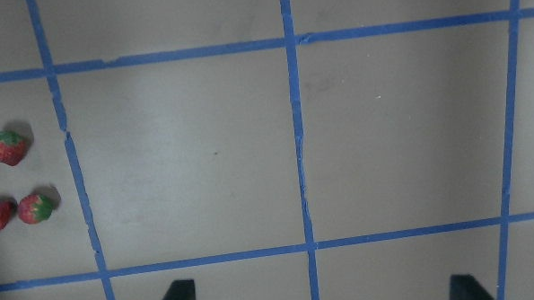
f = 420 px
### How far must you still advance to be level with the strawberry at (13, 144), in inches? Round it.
approx. 10 inches

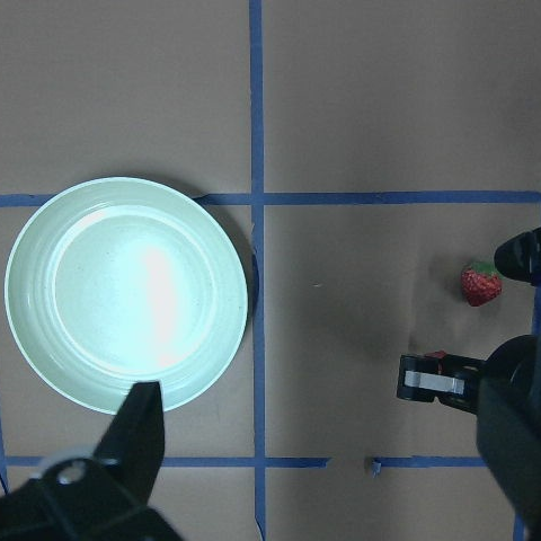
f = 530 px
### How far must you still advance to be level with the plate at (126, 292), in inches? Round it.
approx. 11 inches

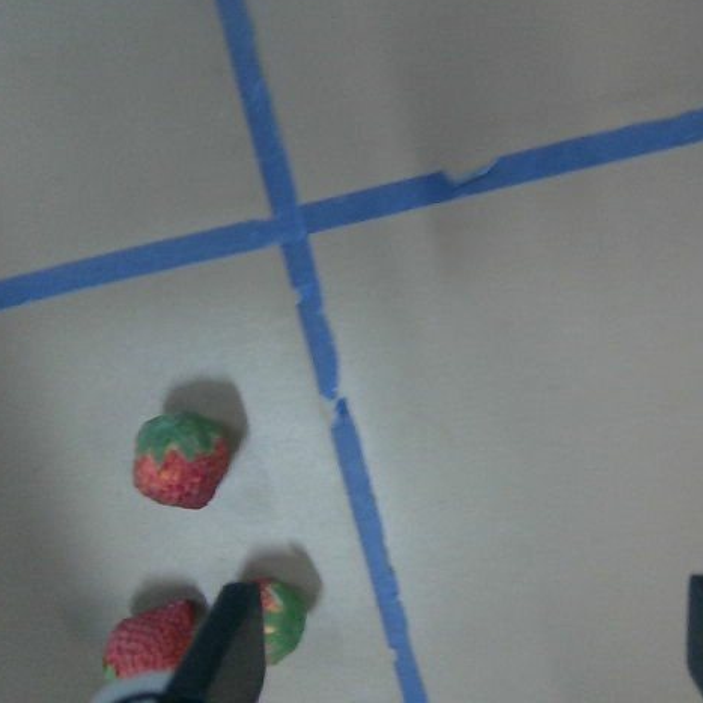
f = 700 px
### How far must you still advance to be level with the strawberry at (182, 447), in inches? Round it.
approx. 3 inches

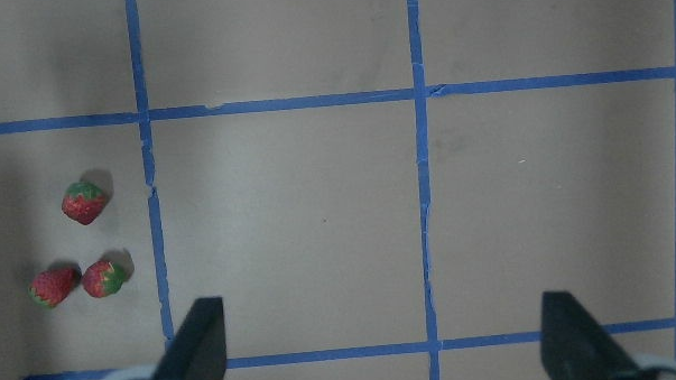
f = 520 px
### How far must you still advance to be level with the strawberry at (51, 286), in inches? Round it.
approx. 11 inches

